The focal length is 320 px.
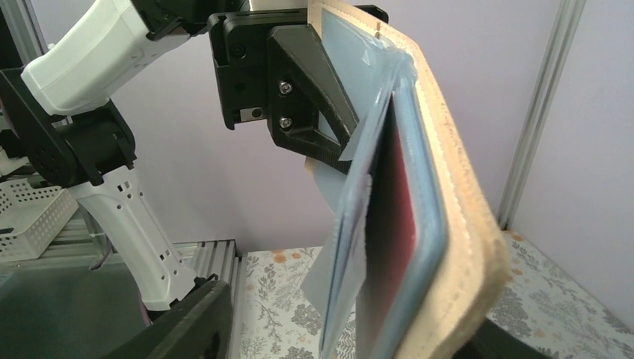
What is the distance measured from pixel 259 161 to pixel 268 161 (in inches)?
0.79

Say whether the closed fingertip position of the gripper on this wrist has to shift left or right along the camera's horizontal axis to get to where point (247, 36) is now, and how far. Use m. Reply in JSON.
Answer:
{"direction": "left", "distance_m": 0.036}

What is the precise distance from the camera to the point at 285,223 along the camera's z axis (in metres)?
0.800

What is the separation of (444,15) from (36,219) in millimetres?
1005

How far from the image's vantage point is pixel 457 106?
28.30 inches

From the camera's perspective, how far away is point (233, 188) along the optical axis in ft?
2.421

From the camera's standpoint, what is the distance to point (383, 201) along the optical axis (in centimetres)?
7.7

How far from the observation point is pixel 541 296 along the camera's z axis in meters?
0.649

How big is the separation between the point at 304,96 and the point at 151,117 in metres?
0.584

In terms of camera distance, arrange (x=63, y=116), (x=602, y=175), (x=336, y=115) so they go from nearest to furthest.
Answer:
(x=336, y=115)
(x=63, y=116)
(x=602, y=175)

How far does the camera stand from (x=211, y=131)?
0.672 m

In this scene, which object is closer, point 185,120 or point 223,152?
point 185,120

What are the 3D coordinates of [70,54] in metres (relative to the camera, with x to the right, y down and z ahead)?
(-0.233, -0.120, 0.298)

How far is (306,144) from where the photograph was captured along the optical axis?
6.62 inches

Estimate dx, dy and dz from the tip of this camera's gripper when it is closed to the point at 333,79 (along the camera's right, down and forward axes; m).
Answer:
(0.004, -0.078, 0.042)

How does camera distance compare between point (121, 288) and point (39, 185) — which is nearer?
point (121, 288)

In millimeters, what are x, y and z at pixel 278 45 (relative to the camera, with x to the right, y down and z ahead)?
(-18, -63, 146)

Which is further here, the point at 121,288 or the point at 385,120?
the point at 121,288

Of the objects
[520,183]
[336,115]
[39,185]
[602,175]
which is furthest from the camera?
[39,185]

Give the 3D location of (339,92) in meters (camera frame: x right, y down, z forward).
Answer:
(0.009, -0.038, 0.134)

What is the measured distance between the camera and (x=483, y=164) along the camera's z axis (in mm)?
798

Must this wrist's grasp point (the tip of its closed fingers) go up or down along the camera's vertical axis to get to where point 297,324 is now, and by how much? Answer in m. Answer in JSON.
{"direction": "down", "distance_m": 0.227}

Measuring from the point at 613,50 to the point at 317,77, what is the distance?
721 millimetres

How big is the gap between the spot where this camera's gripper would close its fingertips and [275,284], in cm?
61.7

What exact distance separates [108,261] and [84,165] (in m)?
0.482

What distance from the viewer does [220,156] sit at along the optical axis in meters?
0.699

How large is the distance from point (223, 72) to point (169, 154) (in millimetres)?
584
